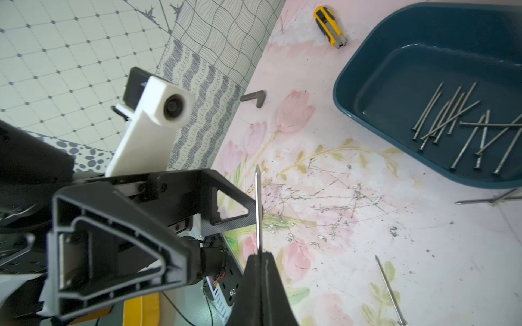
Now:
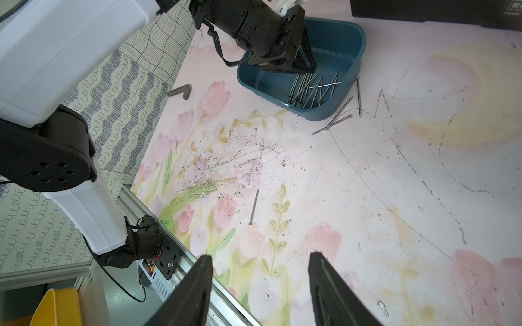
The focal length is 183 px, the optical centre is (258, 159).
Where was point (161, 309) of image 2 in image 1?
on the gripper
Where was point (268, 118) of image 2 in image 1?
[371, 155]
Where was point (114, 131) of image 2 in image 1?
[190, 136]
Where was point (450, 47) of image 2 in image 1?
out of view
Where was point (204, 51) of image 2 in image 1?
[283, 50]
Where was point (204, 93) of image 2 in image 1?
[280, 104]
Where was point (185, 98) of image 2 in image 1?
[258, 106]
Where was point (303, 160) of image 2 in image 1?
[433, 240]
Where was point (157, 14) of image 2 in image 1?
moved
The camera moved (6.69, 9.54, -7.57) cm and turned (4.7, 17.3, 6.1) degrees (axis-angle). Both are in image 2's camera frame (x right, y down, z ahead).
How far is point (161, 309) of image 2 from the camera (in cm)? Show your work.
In image 1: it moves with the camera, so can't triangulate
Depth by eye ≈ 6.2 cm
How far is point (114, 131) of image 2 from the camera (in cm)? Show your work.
In image 1: (190, 136)
Lens distortion: small
Without the rotation = (190, 136) rotated by (-4.7, -17.3, -6.1) degrees = (116, 160)
Shift in y = 160 - 131 = 29 px
Pixels from centre = 160 - 159 = 1 px
Depth = (focal length * move down - pixels from centre * move ahead) / shift = (183 * 9.54 - 1 * (-7.57)) / 29 = (1745.82 - (-7.57)) / 29 = 1753.39 / 29 = 60.5 cm
